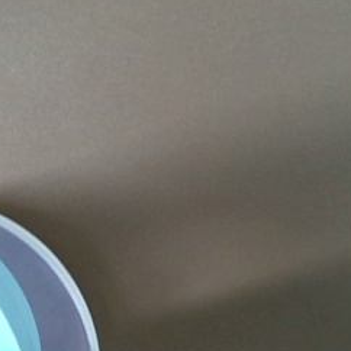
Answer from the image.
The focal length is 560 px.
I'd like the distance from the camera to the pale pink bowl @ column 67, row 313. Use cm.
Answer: 23.2 cm
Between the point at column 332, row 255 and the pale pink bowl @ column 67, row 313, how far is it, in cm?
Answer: 11.3 cm
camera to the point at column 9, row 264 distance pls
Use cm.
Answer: 22.6 cm
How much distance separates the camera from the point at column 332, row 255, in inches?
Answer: 9.7 in
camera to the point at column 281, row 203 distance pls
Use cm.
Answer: 24.2 cm
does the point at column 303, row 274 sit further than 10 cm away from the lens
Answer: yes
